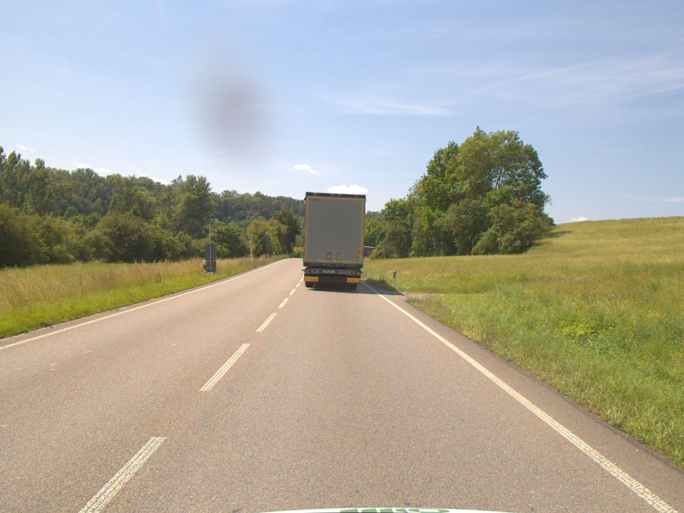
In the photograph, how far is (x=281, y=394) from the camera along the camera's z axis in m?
7.62

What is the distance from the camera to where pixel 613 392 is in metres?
7.81

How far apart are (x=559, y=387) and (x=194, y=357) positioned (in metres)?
5.16

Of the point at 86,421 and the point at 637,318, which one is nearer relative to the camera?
the point at 86,421

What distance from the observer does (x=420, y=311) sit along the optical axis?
20023 mm

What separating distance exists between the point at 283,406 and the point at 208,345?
15.3ft

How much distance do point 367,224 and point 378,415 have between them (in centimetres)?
2252

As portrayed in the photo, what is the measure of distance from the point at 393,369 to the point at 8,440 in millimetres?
5092

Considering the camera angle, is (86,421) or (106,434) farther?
(86,421)

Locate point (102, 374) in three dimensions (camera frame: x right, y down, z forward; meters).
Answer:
(-2.99, 1.40, 8.69)

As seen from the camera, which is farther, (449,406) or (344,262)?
(344,262)

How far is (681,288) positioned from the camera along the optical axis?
20.9 meters

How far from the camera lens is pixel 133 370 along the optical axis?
29.4ft

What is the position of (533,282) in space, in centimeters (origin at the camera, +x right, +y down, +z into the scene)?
(739, 95, 2641)

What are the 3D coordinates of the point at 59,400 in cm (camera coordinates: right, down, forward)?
(-289, 141, 716)

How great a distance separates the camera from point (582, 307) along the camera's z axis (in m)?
17.4

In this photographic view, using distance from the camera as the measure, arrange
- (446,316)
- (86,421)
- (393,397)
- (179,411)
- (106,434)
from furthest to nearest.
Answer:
(446,316) → (393,397) → (179,411) → (86,421) → (106,434)

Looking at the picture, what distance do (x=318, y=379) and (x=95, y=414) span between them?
2.90 meters

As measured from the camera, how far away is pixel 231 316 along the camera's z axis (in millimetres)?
16679

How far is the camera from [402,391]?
7875 millimetres

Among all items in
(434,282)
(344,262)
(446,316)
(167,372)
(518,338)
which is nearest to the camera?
(167,372)

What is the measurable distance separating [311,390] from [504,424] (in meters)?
2.37

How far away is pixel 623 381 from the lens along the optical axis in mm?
8445
